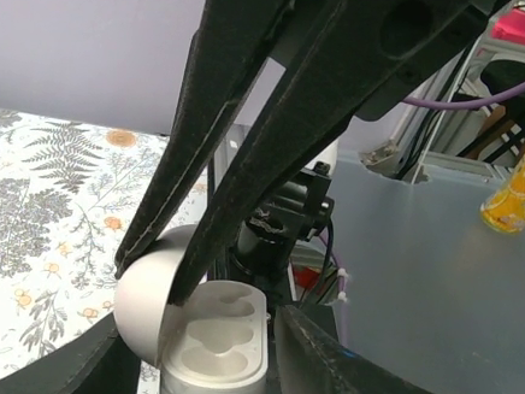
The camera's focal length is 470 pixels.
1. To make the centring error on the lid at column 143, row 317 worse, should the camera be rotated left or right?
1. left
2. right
2
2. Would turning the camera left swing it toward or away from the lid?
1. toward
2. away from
1
